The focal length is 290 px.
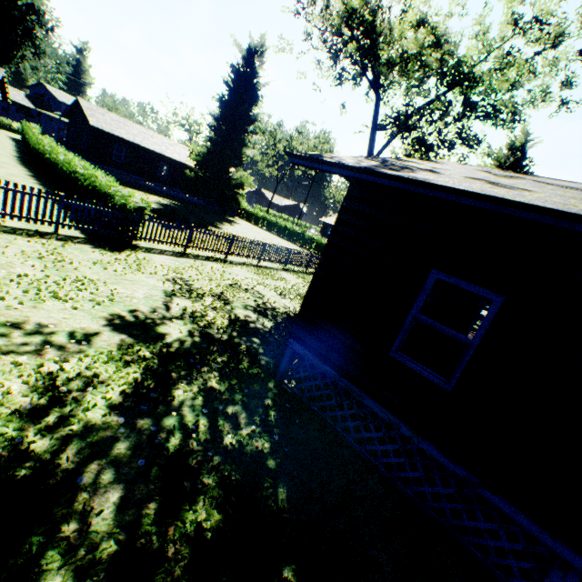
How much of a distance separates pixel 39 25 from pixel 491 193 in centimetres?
5034

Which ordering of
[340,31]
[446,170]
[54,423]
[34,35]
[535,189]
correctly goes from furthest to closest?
[34,35] → [340,31] → [446,170] → [535,189] → [54,423]

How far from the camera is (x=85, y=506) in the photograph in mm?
3012

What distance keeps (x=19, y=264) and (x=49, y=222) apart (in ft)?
11.9

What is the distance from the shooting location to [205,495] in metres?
3.60

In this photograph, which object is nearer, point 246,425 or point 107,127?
point 246,425

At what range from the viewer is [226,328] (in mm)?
8070

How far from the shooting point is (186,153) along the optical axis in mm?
39188

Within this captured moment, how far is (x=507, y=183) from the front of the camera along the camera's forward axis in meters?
4.72

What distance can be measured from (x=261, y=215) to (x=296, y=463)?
135 ft

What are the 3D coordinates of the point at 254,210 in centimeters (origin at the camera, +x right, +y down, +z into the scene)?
(-556, -1215, 4394)

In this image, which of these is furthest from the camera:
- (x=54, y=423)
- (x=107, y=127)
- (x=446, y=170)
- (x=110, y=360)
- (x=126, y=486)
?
(x=107, y=127)

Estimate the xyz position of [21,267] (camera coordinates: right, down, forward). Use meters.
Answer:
(-6.67, -0.57, 7.20)

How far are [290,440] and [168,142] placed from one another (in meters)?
42.9

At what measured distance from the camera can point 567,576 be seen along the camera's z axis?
354 centimetres

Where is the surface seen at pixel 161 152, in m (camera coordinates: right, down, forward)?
(-15.02, -16.07, 33.72)

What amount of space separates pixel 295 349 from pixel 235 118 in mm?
36602

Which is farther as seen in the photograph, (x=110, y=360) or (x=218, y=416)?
(x=110, y=360)

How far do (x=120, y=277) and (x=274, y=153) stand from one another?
63.3m

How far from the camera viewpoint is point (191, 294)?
30.8 ft

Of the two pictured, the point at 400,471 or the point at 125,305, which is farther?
the point at 125,305

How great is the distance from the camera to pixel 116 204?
1175 cm

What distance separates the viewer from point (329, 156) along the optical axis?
16.6ft
